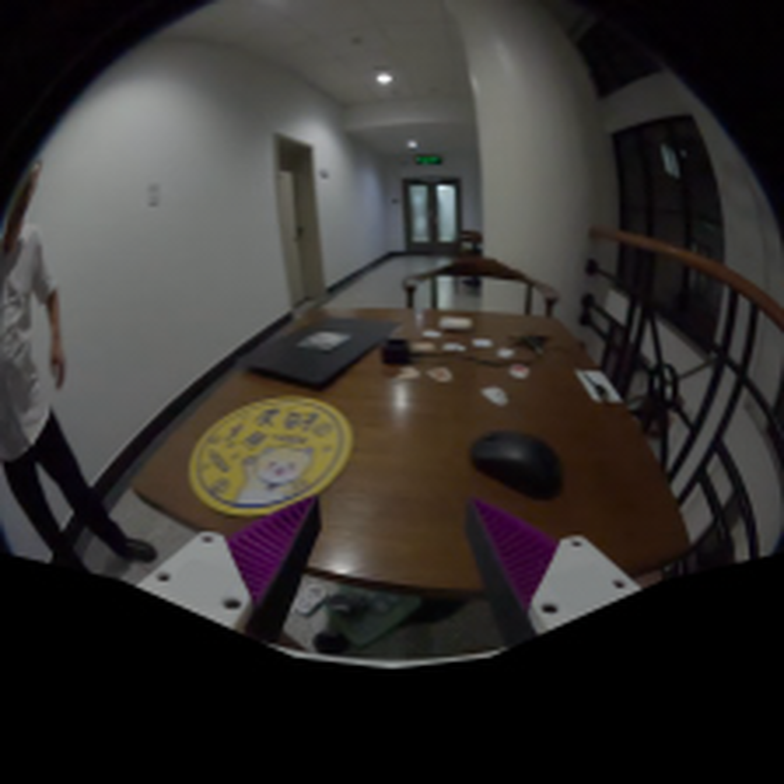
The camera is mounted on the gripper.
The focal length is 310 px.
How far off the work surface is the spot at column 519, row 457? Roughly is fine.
Around 0.03 metres
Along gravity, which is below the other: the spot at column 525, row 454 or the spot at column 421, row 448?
The spot at column 421, row 448
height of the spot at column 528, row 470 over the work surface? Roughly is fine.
Around 0.03 metres
